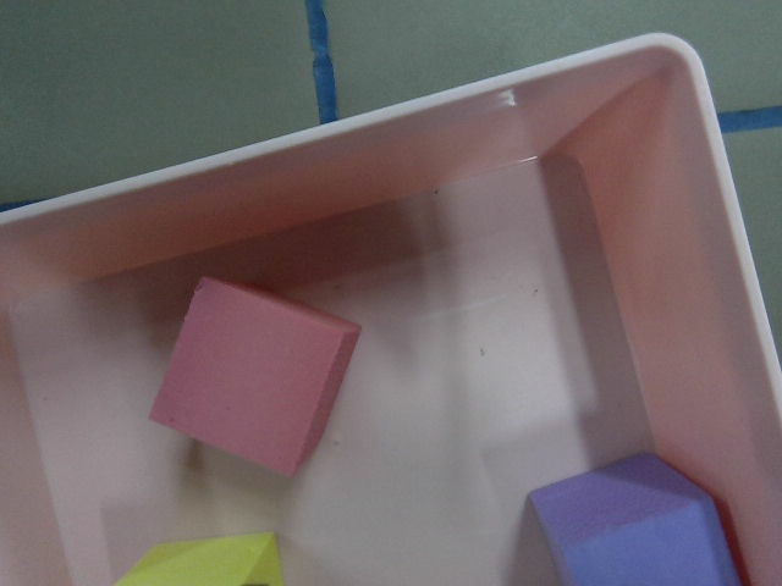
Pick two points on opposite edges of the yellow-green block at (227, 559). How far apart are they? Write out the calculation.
Real span: about 6.6 cm
Edges: (141, 559), (279, 559)
Apparent span = 279 - 141 = 138 px
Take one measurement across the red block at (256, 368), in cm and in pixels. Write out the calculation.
Real span: about 6.4 cm
Edges: (227, 450), (281, 300)
Apparent span = sqrt((281 - 227)^2 + (450 - 300)^2) = 159 px
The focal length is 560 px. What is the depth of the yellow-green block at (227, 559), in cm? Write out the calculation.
Depth = focal length * real span / apparent span = 560 * 6.6 / 138 = 26.8 cm
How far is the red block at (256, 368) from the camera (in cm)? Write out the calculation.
Depth = focal length * real span / apparent span = 560 * 6.4 / 159 = 22.5 cm
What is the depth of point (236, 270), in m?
0.288
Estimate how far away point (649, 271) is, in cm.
23.9
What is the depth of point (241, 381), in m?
0.227
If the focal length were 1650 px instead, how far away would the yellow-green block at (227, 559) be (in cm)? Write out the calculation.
Depth = focal length * real span / apparent span = 1650 * 6.6 / 138 = 78.9 cm
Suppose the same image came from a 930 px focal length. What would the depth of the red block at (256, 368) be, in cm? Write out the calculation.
Depth = focal length * real span / apparent span = 930 * 6.4 / 159 = 37.4 cm
